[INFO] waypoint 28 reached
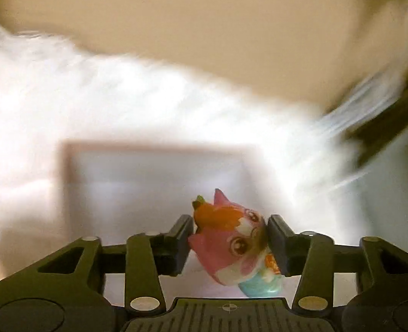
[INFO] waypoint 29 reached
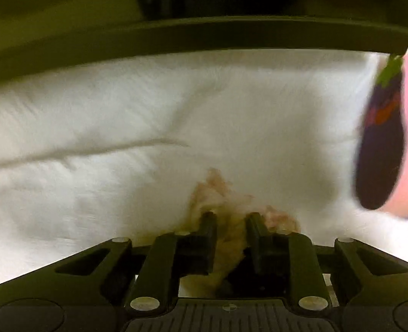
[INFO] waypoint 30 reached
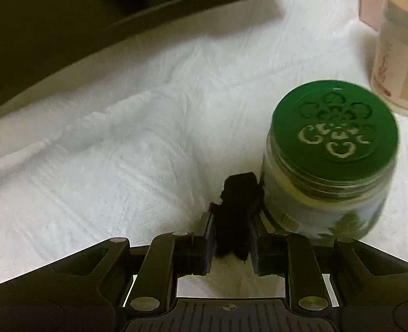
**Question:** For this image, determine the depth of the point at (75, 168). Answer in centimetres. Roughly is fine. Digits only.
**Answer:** 19

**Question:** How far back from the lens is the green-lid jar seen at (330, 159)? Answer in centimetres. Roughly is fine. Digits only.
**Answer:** 11

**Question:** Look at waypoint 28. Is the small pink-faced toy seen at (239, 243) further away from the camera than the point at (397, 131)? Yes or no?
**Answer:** no

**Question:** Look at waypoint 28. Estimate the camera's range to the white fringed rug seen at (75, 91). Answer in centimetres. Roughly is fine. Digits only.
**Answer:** 23

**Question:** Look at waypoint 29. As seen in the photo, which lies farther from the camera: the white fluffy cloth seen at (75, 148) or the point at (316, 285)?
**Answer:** white fluffy cloth seen at (75, 148)

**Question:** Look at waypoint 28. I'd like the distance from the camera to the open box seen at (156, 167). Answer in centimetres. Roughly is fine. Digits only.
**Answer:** 27

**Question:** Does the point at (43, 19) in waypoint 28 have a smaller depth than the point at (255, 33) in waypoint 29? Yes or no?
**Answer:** no

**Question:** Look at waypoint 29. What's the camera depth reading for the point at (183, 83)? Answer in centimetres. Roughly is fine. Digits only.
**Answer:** 16

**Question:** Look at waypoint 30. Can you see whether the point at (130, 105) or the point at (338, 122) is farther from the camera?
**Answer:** point at (130, 105)

